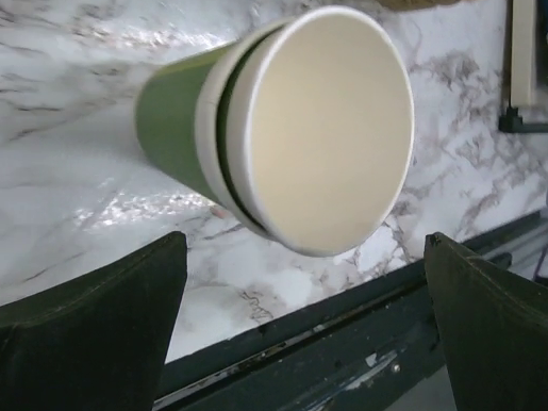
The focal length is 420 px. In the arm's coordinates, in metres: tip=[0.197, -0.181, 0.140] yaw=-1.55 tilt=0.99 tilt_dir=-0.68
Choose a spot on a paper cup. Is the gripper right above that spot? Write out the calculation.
Paper cup: pixel (316, 109)
Going straight down, the gripper lands at: (305, 241)
Offset right in the image ≈ 0.026 m
Offset up in the image ≈ 0.046 m
Image right, in the arm's axes = (cos(yaw), sin(yaw)) = (cos(-1.55), sin(-1.55)) = (0.021, -1.000)
Image up, in the arm's axes = (-sin(yaw), cos(yaw)) = (1.000, 0.021)
Move = offset right × image right + offset up × image up = 0.026 × (0.021, -1.000) + 0.046 × (1.000, 0.021) = (0.047, -0.025) m
Goal = tip + move = (0.197, -0.181) + (0.047, -0.025) = (0.244, -0.206) m
Distance to move = √(0.047² + (-0.025)²) = 0.053 m
Lined up (within 0.02 m)? 0.053 ≥ 0.02, so no
